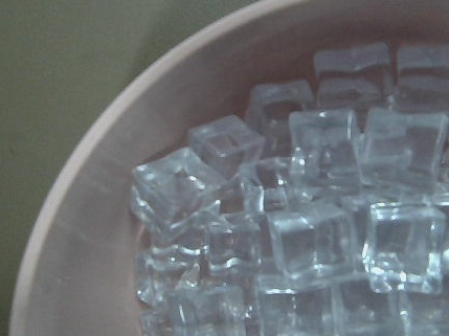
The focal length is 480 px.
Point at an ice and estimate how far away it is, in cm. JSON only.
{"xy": [224, 142], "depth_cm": 17.2}
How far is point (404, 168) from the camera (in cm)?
15.8
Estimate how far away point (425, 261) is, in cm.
16.0
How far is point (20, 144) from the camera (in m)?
0.21
